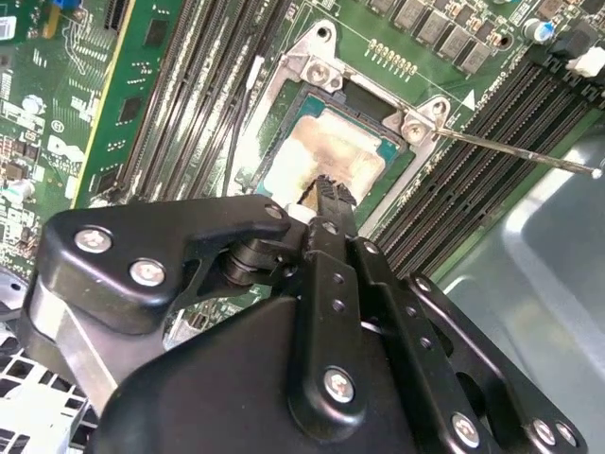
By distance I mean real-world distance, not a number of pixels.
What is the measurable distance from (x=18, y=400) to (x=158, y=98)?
202 millimetres

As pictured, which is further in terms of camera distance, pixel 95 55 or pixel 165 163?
pixel 165 163

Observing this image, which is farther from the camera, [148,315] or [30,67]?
[30,67]

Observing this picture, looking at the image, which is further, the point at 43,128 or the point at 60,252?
the point at 43,128

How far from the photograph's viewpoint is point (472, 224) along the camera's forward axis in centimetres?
18.4

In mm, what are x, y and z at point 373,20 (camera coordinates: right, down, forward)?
(27, -76, 138)

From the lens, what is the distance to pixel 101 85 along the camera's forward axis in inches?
5.99

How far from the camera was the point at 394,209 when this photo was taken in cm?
18.1

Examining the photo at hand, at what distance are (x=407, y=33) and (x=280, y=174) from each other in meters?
0.07

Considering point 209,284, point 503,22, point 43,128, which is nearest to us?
point 209,284

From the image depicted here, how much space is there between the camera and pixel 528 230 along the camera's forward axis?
0.17m

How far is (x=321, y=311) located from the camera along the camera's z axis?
7.7cm

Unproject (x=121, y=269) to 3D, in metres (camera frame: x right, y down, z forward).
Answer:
(-0.032, 0.008, 0.066)

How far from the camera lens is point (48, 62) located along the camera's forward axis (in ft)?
0.48

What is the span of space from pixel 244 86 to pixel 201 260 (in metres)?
0.09

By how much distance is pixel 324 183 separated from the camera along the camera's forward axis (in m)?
0.16

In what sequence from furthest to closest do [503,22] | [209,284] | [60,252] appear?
[503,22]
[209,284]
[60,252]

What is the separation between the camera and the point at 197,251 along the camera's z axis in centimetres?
8.8

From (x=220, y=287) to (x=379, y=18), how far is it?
0.11m

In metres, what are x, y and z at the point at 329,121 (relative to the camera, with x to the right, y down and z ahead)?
(0.012, -0.042, 0.152)

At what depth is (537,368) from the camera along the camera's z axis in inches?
5.45

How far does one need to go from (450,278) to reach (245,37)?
15.3 cm

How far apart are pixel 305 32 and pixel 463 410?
0.13m
